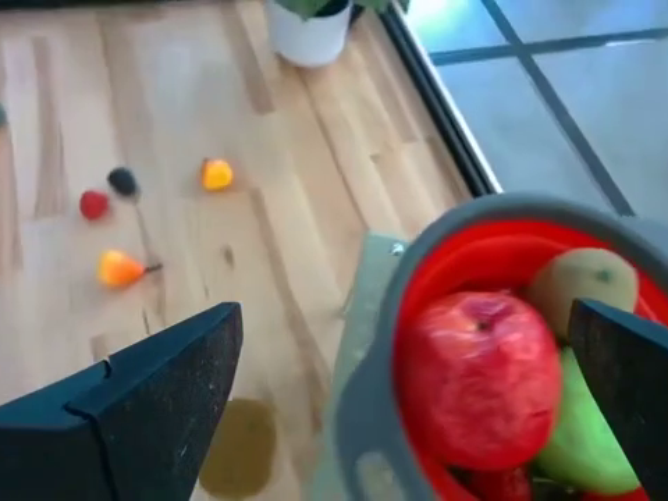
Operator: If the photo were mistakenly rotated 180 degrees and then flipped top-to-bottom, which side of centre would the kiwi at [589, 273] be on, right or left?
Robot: left
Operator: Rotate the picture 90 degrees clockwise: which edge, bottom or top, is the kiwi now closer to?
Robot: bottom
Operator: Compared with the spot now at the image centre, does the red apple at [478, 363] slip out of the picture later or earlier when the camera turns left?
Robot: earlier
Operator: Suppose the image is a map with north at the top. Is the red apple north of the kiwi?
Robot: no
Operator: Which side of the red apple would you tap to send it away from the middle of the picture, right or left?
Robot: left
